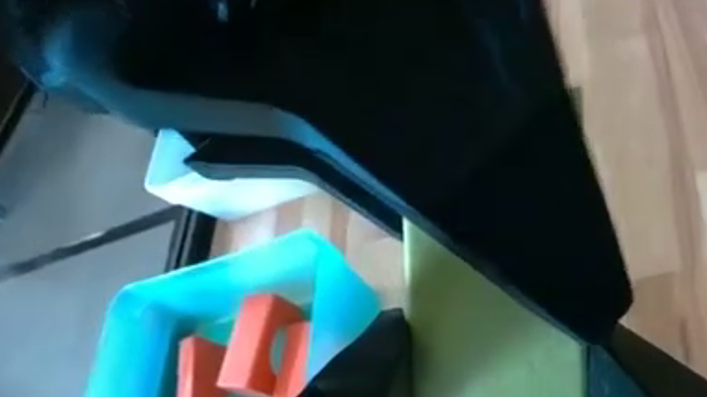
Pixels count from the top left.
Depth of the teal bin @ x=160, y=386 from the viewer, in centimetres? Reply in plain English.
The depth of the teal bin @ x=160, y=386 is 43.1 cm.

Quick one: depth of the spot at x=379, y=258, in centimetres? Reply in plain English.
The depth of the spot at x=379, y=258 is 38.8 cm.

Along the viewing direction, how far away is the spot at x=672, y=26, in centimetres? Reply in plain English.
Along the camera's viewing axis, the spot at x=672, y=26 is 33.2 cm out.

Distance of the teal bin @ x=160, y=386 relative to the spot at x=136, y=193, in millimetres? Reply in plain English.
The direct distance between the spot at x=136, y=193 and the teal bin @ x=160, y=386 works out to 2339 mm.

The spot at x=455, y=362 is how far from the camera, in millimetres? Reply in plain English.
The camera sees the spot at x=455, y=362 at a depth of 93 mm.

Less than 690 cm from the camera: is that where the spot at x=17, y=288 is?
Yes

